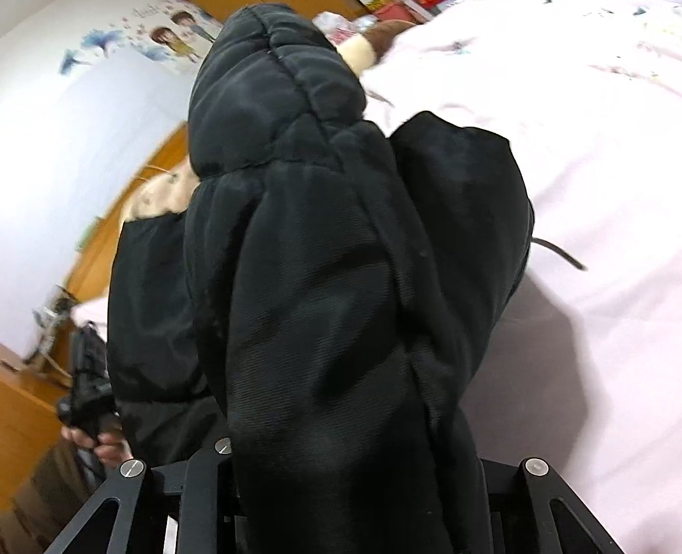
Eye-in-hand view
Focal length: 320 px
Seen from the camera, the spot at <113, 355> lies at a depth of 14 cm.
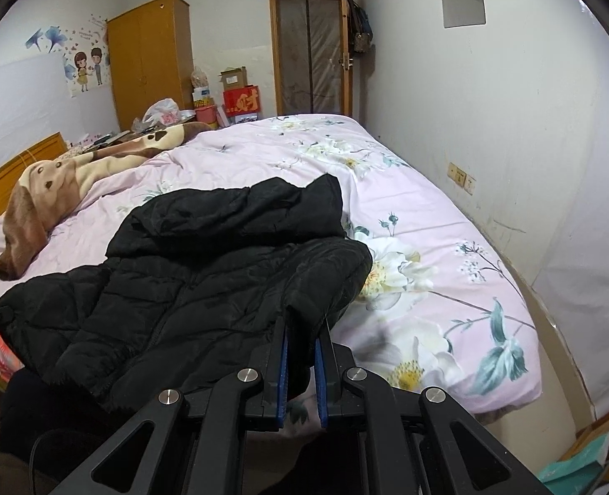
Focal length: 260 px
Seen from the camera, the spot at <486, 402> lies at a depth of 21 cm.
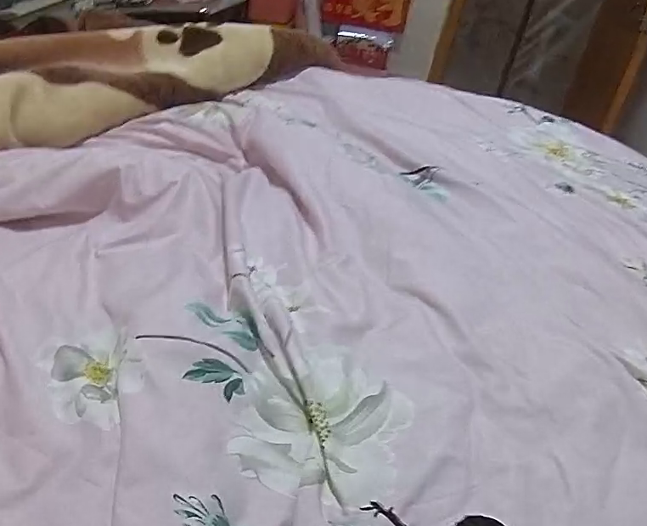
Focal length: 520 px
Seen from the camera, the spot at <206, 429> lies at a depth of 35 cm.
